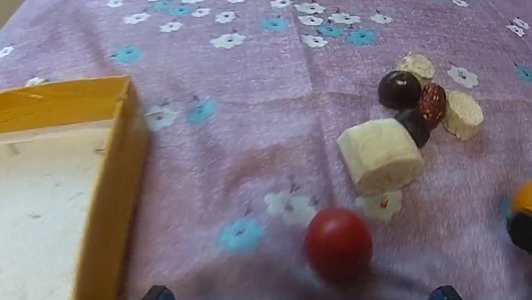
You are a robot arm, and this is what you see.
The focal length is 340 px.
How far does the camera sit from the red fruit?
About 13.5 centimeters.
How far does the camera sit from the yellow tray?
About 13.2 centimeters.
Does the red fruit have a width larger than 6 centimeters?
No.
